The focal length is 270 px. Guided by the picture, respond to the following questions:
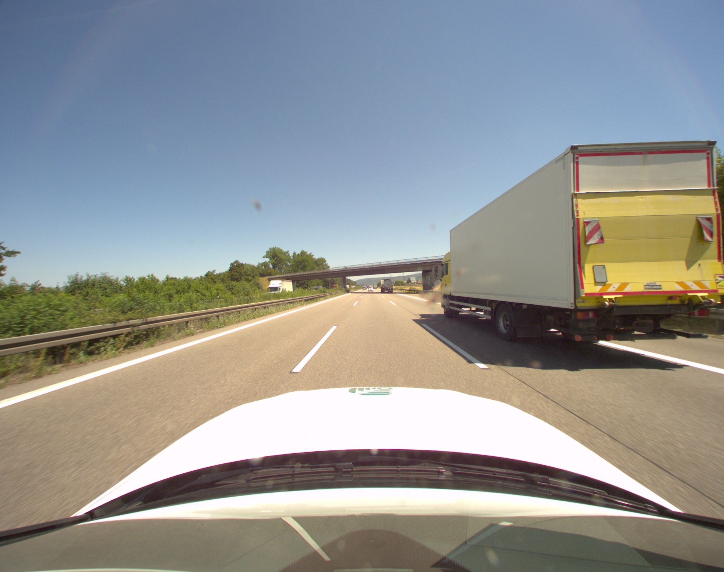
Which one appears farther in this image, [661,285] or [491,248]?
[491,248]

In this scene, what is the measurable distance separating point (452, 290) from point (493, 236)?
184 inches

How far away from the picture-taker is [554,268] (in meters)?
5.33

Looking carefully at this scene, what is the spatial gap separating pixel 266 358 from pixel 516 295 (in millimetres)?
6147

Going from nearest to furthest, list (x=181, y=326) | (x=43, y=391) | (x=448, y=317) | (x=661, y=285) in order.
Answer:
1. (x=661, y=285)
2. (x=43, y=391)
3. (x=181, y=326)
4. (x=448, y=317)

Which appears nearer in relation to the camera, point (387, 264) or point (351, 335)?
point (351, 335)

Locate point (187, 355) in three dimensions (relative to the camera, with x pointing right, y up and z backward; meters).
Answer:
(-4.13, -1.62, -6.21)

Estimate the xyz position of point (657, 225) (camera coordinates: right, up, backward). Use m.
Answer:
(4.02, 0.81, -3.75)

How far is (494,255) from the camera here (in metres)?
7.85

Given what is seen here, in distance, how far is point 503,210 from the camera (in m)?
7.27

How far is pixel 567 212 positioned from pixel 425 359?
3778 mm

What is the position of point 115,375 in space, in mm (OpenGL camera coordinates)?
(-4532, -1624, -4875)

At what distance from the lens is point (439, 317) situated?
12870 millimetres

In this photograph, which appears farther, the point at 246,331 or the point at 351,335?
the point at 246,331

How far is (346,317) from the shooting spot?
13.6 m

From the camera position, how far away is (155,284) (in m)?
39.0

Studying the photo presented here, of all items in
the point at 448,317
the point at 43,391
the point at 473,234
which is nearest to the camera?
the point at 43,391

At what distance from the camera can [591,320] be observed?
495cm

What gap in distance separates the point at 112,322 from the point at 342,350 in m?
5.81

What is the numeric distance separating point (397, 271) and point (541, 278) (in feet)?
190

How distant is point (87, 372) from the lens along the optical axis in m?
5.08

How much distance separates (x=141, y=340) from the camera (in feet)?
24.7

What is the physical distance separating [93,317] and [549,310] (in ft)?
34.7
